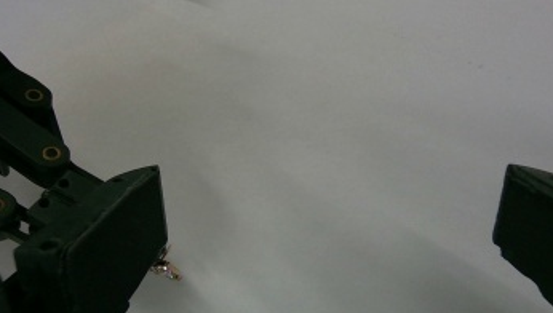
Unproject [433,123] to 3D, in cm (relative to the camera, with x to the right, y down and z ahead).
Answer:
(7.1, -1.5, 15.3)

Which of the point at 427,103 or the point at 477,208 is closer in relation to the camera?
the point at 477,208

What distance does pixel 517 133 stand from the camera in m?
0.140

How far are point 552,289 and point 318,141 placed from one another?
106mm

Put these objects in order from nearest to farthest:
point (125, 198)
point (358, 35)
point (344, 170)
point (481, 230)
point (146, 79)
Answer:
point (125, 198) → point (481, 230) → point (344, 170) → point (358, 35) → point (146, 79)

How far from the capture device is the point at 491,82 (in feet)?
0.521

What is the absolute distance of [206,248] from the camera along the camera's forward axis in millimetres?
143

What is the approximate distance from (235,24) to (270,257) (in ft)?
0.565

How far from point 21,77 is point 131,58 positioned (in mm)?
135

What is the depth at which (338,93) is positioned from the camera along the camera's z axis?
0.178 m

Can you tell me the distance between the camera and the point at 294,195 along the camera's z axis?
14.8 centimetres

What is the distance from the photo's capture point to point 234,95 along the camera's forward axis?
19.7 cm

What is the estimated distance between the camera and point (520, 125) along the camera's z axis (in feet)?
0.463

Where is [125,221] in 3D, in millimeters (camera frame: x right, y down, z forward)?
(-32, 14, 75)

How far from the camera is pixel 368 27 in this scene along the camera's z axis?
0.675ft

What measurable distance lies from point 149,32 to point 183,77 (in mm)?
73

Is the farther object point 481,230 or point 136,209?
point 481,230

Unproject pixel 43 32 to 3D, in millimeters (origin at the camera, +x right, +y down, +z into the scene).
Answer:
(-199, -106, 306)

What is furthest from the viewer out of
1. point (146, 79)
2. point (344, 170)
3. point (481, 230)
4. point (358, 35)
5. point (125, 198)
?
point (146, 79)

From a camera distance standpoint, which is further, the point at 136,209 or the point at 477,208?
the point at 477,208

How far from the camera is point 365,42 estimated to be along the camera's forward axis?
7.83 inches

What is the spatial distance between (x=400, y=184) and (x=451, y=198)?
0.020 m

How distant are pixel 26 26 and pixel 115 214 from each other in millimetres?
341
